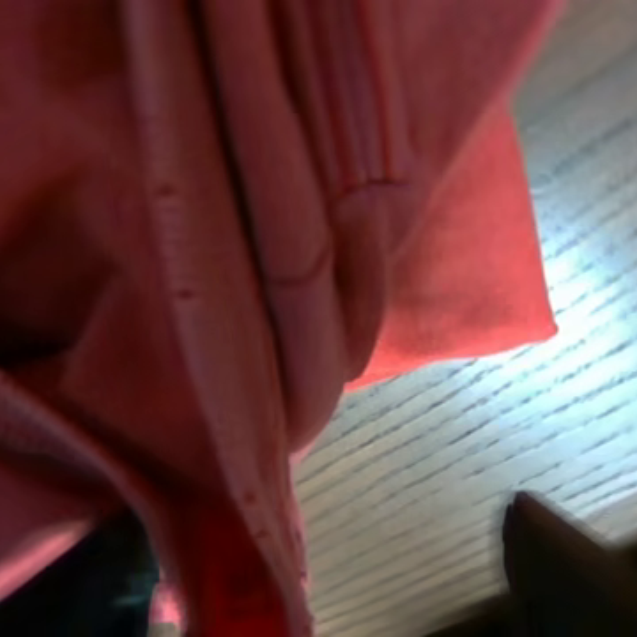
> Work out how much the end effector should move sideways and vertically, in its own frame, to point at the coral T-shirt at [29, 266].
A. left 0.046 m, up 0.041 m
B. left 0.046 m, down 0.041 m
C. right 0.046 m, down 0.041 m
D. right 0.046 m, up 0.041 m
A
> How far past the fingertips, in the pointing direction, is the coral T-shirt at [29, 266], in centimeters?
1.2 cm
